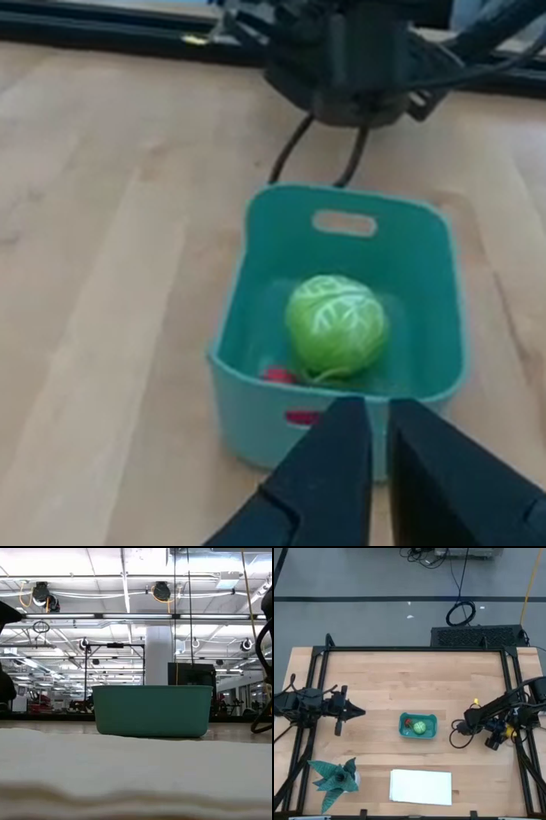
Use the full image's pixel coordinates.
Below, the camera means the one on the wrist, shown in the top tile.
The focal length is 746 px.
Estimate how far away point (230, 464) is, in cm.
30.8
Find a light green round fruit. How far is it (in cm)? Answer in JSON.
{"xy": [338, 324], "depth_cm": 33.0}
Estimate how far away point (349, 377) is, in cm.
34.6
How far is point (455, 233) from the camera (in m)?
0.477
